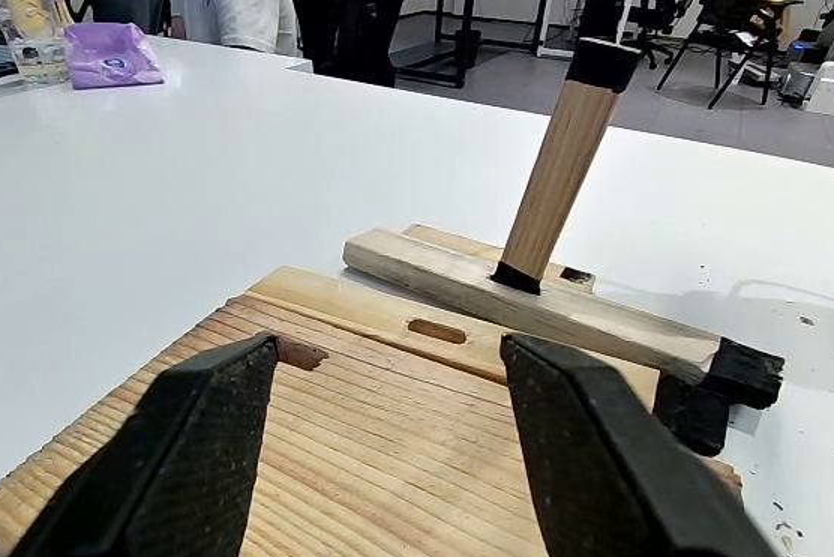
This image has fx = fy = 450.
Operator: Across the image, toward the purple packet, which way does the peg need to go? Left or right?
Robot: Left
Operator: To bring the bottle to the peg, is the motion to the right or to the left in the image?
Robot: Right
Operator: In terms of distance from the camera, is the peg closer or farther than the bottle?
Robot: Closer
Operator: Okay, so there's the purple packet. Is the peg farther from the camera than that, or closer?
Robot: Closer
Operator: Does the width of the peg exceed 0.01 meters?
Robot: Yes
Operator: Determine whether the peg is down or up from the purple packet in the image.
Robot: Down
